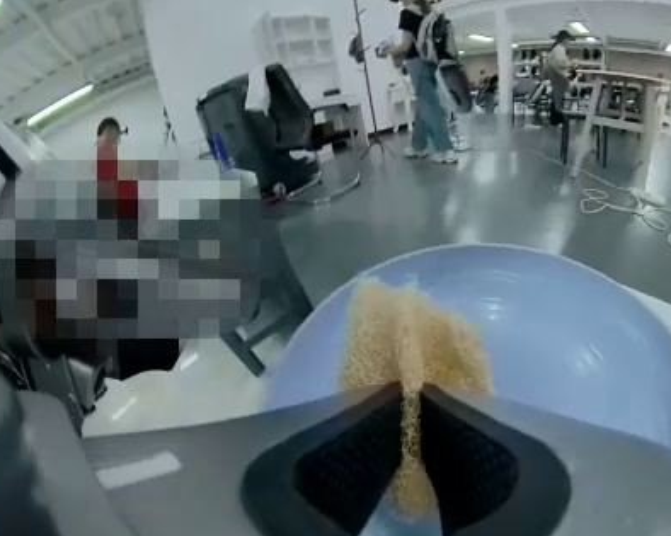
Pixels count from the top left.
From the look of it, the surface at [482, 133] is 2.60 metres from the camera.
Given the surface at [324, 85] and the blue plate at [591, 327], the farther one from the lens is the surface at [324, 85].
distance from the blue plate at [591, 327] to the surface at [288, 237] is roughly 1.59 metres
In the comparison between the tan sponge at [404, 330] and the surface at [307, 68], the closer to the camera is the tan sponge at [404, 330].
From the lens, the surface at [343, 45] is about 2.87 metres away.
The surface at [220, 111] lies at a distance from the tan sponge at [404, 330] of about 2.34 metres.
